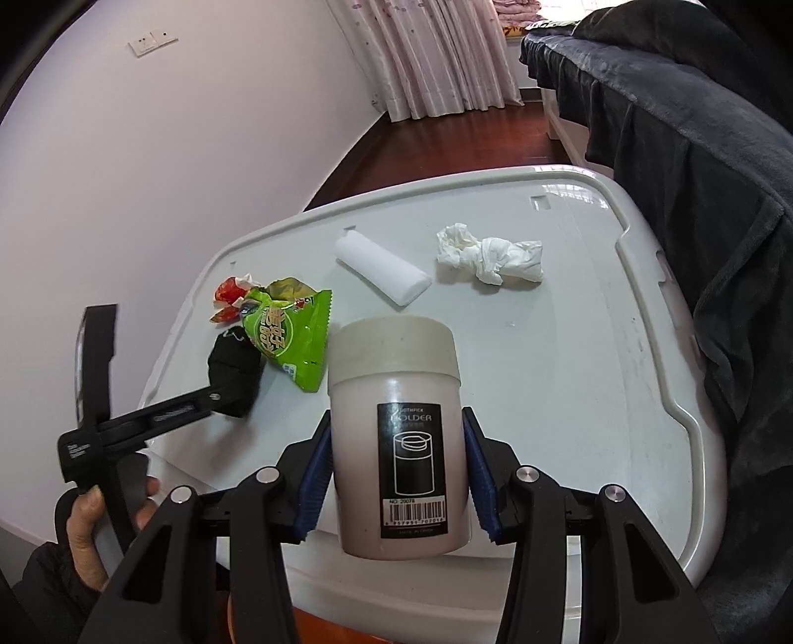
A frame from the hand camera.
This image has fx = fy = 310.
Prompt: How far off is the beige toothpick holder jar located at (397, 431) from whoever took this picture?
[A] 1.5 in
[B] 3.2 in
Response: B

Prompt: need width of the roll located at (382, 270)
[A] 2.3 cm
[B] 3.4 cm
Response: B

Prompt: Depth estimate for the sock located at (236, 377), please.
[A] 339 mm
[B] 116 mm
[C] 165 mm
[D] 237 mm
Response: D

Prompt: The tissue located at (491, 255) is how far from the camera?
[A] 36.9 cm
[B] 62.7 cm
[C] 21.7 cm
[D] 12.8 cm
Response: C

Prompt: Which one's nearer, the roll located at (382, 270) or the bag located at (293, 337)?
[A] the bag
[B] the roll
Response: A

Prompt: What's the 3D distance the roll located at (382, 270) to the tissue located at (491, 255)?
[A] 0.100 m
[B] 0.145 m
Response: A

